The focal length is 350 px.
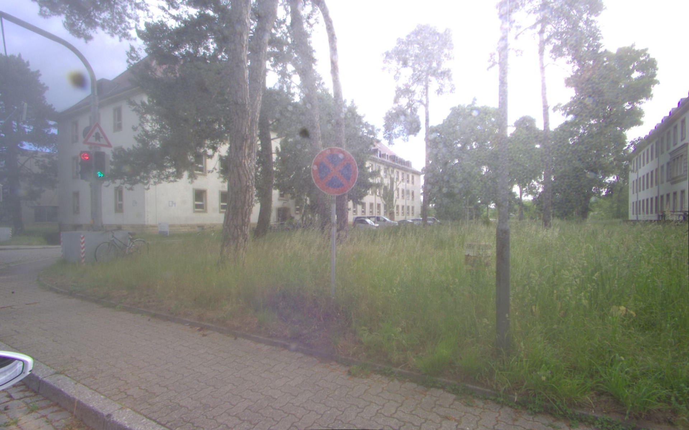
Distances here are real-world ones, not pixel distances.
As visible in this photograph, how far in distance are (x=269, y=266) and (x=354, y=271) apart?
146cm

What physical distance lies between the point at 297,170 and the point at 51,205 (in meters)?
48.6

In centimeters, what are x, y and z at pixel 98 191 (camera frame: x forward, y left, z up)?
(3473, 2430, 281)

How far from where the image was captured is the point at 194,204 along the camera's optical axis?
1307 inches

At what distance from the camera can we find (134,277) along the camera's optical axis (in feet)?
22.5

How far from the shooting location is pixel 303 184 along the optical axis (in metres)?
31.1

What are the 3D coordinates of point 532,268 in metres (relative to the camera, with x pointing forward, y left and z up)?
(4.25, -2.25, -0.55)

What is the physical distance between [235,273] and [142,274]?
2.33 m

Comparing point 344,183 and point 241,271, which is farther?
point 241,271

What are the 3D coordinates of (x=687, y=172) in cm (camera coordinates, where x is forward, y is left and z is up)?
(3426, -3331, 461)

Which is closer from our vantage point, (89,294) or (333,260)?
(333,260)

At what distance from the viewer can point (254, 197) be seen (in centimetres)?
720

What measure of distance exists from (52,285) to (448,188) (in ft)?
142

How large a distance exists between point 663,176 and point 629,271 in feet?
175

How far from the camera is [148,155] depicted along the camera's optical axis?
16.2 meters

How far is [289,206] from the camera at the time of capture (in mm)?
44685

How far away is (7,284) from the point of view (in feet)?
26.2

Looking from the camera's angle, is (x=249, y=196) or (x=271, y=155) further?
(x=271, y=155)

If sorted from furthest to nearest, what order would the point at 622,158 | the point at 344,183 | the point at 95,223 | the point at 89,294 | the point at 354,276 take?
the point at 622,158 → the point at 95,223 → the point at 89,294 → the point at 354,276 → the point at 344,183

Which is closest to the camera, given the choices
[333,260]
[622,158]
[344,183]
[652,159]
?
[344,183]

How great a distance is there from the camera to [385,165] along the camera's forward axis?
2712 inches

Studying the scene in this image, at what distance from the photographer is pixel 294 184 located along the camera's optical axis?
3131cm

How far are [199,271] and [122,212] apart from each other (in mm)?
30785
